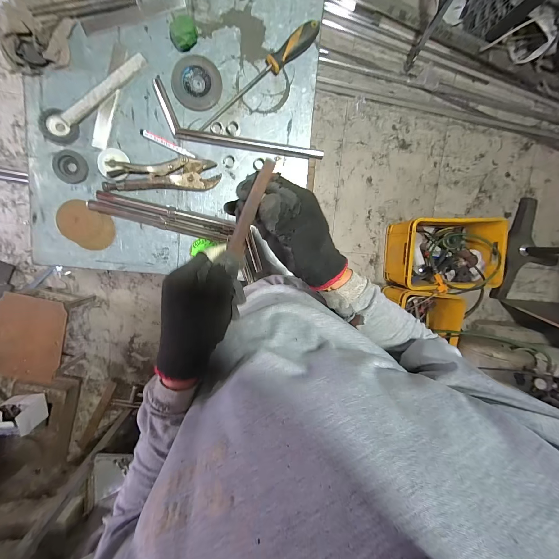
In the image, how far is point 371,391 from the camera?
22.0 centimetres

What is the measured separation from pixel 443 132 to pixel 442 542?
1898mm

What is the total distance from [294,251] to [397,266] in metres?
1.306

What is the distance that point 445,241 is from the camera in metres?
1.473

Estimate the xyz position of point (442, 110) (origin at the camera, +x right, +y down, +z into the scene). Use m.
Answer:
(0.961, -0.998, 1.468)

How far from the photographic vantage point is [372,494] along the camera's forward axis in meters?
0.153

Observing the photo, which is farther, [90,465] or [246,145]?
[90,465]

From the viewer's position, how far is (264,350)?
0.288m

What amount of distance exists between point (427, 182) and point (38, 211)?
1.780 m

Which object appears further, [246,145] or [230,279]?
[246,145]

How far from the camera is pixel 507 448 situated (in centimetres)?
17.6

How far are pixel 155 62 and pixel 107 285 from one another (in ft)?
4.029

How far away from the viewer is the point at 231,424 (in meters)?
0.231

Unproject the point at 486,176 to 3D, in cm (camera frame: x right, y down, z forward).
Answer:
(130.2, -64.5, 156.5)

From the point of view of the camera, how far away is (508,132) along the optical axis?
1.523 meters

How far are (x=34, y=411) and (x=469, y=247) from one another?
8.379 ft

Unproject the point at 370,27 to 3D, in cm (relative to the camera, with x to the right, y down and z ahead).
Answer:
(49.1, -136.5, 134.9)

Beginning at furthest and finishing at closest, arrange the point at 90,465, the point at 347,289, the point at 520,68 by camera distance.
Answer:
the point at 520,68 → the point at 90,465 → the point at 347,289

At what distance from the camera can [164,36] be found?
18.77 inches

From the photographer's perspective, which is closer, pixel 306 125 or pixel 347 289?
pixel 347 289

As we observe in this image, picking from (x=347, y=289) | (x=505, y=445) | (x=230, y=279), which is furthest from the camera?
(x=347, y=289)

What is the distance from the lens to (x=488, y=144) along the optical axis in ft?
5.032

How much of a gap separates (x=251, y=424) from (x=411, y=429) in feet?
0.423
